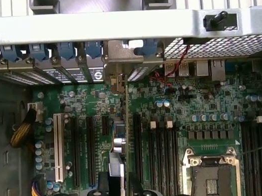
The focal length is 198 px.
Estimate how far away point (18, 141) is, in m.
0.197
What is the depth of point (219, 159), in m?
0.258
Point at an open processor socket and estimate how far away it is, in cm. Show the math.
Pixel: (212, 180)
Edge pixels: (183, 183), (240, 181)
Span in pixels = √((240 − 183)² + (183 − 181)²) = 57 px
True span ≈ 7.7 cm
Distance from the camera = focal length × true span / span in pixels = 198 × 7.7 / 57 = 26.7 cm
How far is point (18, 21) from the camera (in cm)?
11.4
